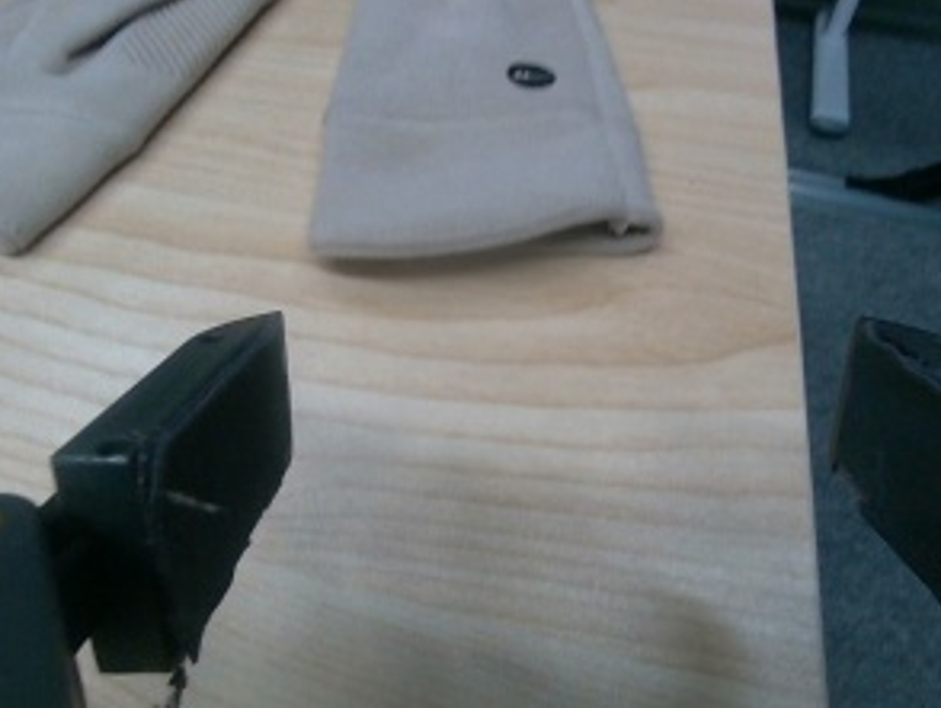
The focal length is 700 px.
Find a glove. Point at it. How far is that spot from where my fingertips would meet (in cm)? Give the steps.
Where the fingertips would meet: pixel (546, 363), depth ~ 11.2 cm
Glove: pixel (481, 139), depth ~ 18.4 cm
Ahead = object depth - fingertip depth = 18.4 - 11.2 = 7.2 cm
Right of the fingertips ~ -1.1 cm
Down from the fingertips ~ -5.5 cm
Straight-line distance = sqrt(ahead**2 + right**2 + down**2) = sqrt(7.2**2 + (-1.1)**2 + (-5.5)**2) = 9.1 cm
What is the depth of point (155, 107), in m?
0.201
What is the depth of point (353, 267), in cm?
16.7
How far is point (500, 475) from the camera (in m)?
0.131
